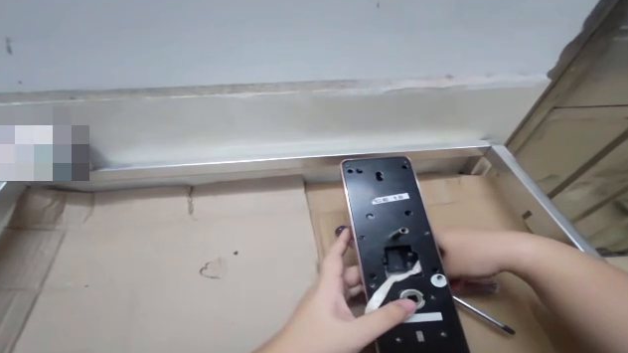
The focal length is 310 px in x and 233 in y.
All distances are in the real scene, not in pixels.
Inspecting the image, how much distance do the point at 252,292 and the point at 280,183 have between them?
201 mm

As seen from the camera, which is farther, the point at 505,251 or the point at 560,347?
the point at 560,347

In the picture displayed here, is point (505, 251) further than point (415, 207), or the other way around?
point (415, 207)

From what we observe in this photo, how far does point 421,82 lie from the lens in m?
0.353

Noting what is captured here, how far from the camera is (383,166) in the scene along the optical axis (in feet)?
1.112

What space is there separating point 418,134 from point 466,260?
0.244 meters

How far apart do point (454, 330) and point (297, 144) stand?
0.314 meters

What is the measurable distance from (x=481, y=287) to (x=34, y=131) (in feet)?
1.844

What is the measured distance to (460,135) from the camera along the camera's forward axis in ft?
1.430

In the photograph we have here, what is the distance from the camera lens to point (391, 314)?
0.238 metres

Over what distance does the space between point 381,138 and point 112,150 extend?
0.336 metres

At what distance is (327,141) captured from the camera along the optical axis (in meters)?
0.408

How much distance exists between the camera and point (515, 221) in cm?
40.4

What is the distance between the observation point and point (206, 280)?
366 millimetres

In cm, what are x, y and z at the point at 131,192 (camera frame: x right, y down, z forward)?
(-25.4, 3.1, 46.2)

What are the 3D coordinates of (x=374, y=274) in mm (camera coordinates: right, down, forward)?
(57, 121, 277)

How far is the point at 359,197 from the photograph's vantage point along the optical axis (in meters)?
0.322

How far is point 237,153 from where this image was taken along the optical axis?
1.329ft

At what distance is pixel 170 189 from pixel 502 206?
478 millimetres

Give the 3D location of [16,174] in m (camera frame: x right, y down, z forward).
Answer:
(-0.337, 0.000, 0.388)
